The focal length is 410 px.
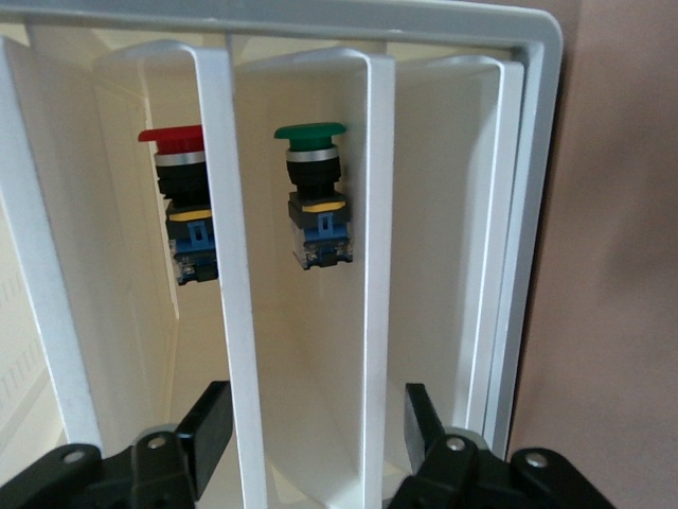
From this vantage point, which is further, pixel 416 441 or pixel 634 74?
pixel 634 74

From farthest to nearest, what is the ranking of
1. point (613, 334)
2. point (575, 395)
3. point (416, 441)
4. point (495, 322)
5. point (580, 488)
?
point (495, 322), point (575, 395), point (613, 334), point (416, 441), point (580, 488)

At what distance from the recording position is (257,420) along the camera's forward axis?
18.7cm

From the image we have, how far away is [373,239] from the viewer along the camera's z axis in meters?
0.19

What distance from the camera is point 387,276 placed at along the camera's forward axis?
19.5 cm

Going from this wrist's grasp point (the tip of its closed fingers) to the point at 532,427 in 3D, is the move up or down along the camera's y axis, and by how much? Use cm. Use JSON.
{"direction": "down", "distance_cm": 3.3}

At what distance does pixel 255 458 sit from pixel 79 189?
14.6 centimetres

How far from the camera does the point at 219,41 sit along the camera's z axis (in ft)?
0.51

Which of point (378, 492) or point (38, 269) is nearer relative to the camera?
point (38, 269)

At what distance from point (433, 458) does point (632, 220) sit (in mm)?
131

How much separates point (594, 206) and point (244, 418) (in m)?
0.18

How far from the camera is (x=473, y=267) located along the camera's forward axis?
0.763 feet

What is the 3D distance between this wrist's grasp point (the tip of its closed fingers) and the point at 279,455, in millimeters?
148

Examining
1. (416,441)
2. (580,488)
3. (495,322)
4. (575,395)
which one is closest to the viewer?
(580,488)

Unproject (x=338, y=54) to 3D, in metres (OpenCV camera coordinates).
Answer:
(-0.002, -0.082, 0.165)

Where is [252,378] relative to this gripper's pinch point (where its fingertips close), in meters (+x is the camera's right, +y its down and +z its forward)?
(-0.029, -0.010, 0.017)

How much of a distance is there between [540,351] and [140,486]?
19.9 cm

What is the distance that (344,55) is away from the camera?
0.16 metres

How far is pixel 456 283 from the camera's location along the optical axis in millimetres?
251

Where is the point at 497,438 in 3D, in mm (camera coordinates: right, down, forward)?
(93, 108, 245)

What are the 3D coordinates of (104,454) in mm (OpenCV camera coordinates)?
(-101, 83, 173)

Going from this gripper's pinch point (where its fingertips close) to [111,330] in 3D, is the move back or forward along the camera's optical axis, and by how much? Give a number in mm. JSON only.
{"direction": "forward", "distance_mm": 40}

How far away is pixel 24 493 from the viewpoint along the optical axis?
0.305 feet

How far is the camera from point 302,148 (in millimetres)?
218

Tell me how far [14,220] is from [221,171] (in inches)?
2.75

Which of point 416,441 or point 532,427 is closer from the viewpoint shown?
point 416,441

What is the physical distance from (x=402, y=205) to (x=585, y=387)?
0.17m
